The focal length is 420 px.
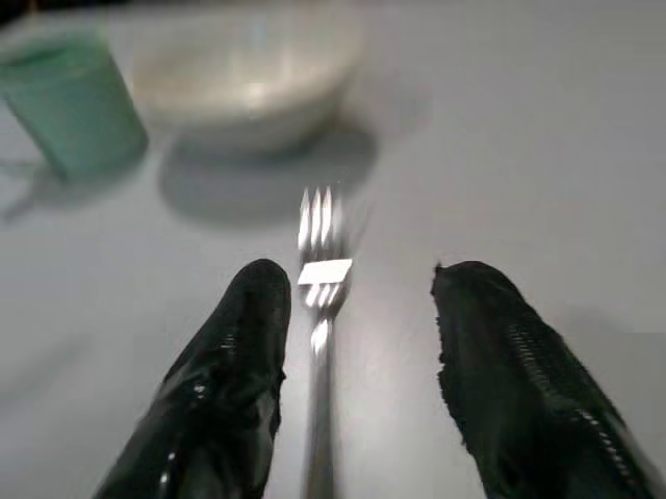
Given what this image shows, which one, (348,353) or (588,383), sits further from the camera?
(348,353)

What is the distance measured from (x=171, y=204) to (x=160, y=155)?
65 mm

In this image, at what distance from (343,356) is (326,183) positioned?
0.423ft

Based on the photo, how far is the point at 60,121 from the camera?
0.878 ft

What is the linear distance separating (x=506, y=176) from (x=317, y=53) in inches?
6.15

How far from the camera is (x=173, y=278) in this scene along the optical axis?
0.232 metres

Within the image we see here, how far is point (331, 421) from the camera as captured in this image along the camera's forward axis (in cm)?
16.5

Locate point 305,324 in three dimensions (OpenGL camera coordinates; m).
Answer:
(-0.014, -0.036, -0.198)

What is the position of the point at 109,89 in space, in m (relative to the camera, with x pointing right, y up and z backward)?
(-0.157, 0.110, -0.292)

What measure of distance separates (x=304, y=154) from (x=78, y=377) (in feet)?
0.635

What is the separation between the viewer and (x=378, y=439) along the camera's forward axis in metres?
0.158

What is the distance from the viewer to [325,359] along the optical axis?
184mm

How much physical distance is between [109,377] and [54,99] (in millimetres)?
181

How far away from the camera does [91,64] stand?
0.281m

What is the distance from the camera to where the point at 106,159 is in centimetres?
30.2

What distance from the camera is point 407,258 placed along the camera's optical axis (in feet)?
0.729

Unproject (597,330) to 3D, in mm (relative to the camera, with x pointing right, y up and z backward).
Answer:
(114, -36, -182)

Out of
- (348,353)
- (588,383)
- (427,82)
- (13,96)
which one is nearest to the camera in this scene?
(588,383)

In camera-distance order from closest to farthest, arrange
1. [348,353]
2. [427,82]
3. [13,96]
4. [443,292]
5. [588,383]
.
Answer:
[588,383] < [443,292] < [348,353] < [13,96] < [427,82]

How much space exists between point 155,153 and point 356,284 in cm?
20.7

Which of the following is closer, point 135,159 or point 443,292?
point 443,292

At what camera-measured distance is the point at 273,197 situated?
272 millimetres

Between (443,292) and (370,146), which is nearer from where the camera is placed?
(443,292)
